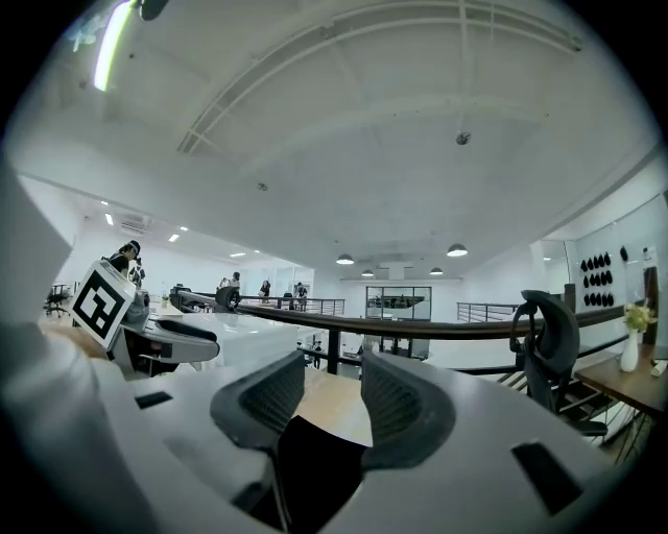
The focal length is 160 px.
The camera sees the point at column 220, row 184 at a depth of 233 cm.
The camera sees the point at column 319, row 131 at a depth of 193 cm.
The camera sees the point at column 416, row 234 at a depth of 444 cm.
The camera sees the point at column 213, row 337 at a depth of 21 cm.
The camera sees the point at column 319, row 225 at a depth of 447 cm.
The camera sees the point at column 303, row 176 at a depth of 280 cm.
